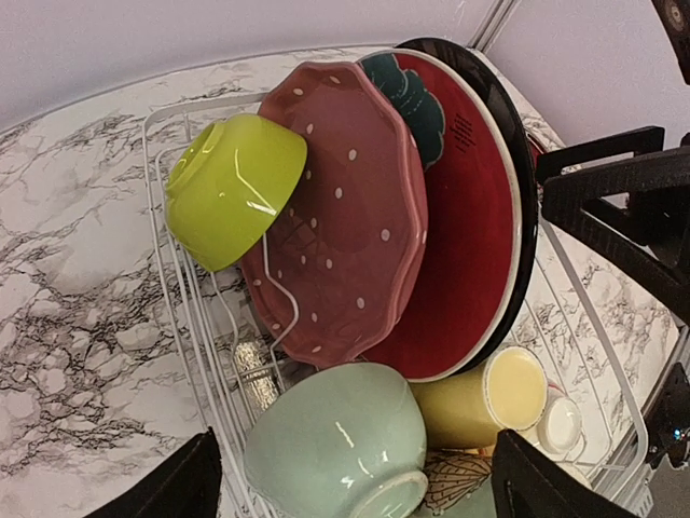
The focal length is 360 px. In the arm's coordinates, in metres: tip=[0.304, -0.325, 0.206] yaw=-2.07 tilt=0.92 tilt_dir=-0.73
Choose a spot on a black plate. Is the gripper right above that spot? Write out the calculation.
Black plate: pixel (456, 56)
Spot straight below the gripper: (306, 445)
Error right in the image ≈ 0.050 m
Error up in the image ≈ 0.173 m
Image right, in the arm's axes = (cos(yaw), sin(yaw)) = (cos(-2.07), sin(-2.07)) = (-0.479, -0.878)
Image up, in the arm's axes = (-sin(yaw), cos(yaw)) = (0.878, -0.479)
Move = error right * image right + error up * image up = 0.050 * (-0.479, -0.878) + 0.173 * (0.878, -0.479) = (0.128, -0.127) m
New position = tip + move = (0.304, -0.325) + (0.128, -0.127) = (0.432, -0.452) m
Length of the move = sqrt(0.128^2 + (-0.127)^2) = 0.180 m
Lined up (within 0.02 m)? 0.180 >= 0.02, so no
